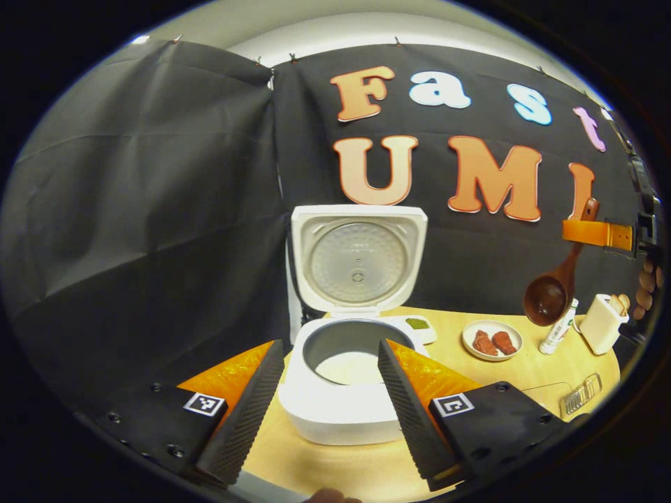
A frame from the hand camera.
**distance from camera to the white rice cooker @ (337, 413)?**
About 19.0 centimeters

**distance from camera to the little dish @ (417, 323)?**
About 60.9 centimeters

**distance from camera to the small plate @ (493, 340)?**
About 45.6 centimeters

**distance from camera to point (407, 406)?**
About 7.5 centimeters

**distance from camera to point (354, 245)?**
About 39.6 centimeters

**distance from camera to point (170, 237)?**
About 49.4 centimeters

